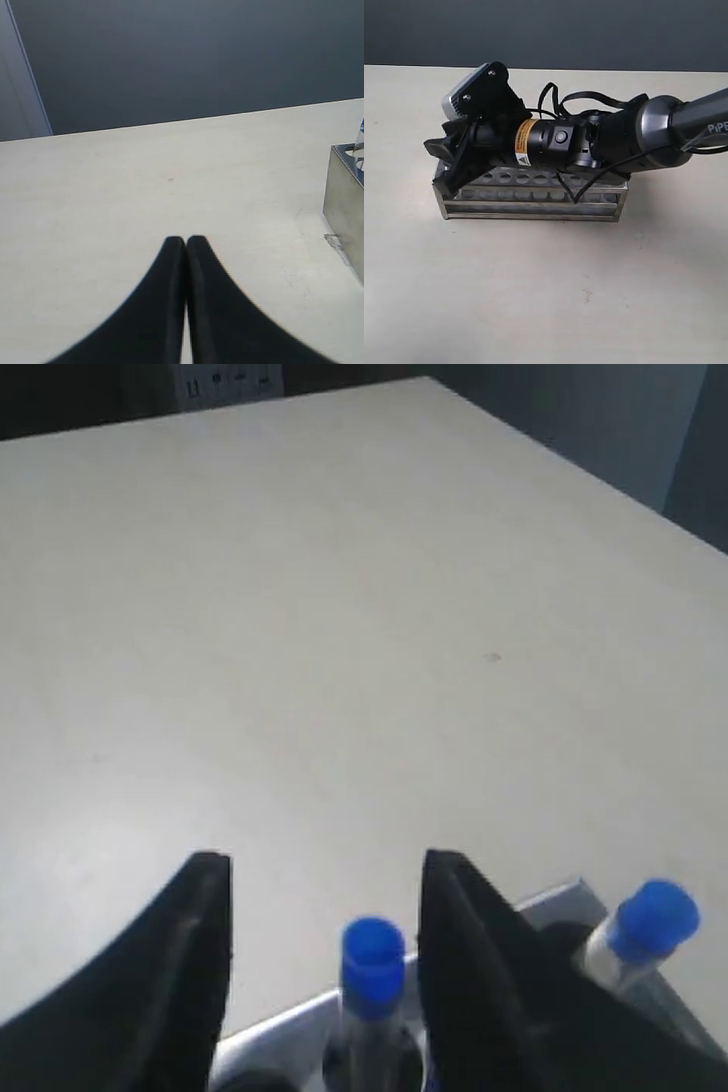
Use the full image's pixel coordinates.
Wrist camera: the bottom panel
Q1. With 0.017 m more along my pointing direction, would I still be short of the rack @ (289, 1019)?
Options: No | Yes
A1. Yes

